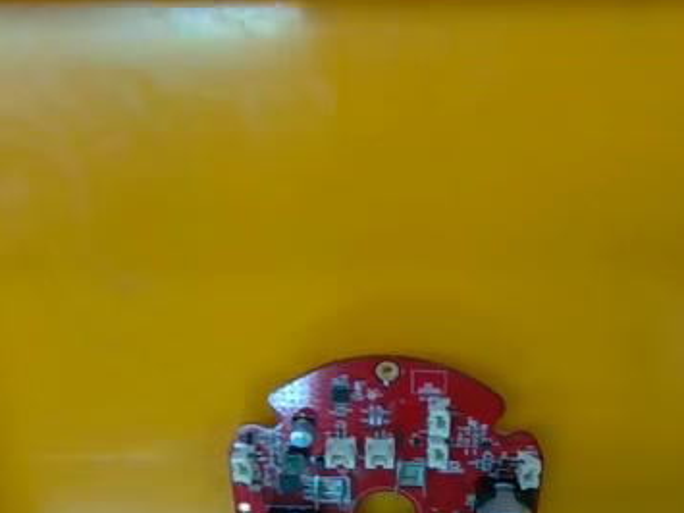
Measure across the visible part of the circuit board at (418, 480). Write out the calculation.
Real span: about 8.8 cm
Edge pixels: (232, 480), (540, 480)
Span in pixels = 540 - 232 = 308 px
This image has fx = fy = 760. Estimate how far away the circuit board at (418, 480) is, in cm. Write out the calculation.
Depth = focal length * real span / span in pixels = 760 * 8.8 / 308 = 21.7 cm
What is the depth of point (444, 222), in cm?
20.8
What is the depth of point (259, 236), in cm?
20.9
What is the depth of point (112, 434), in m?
0.23
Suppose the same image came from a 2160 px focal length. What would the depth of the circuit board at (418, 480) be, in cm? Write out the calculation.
Depth = focal length * real span / span in pixels = 2160 * 8.8 / 308 = 61.7 cm
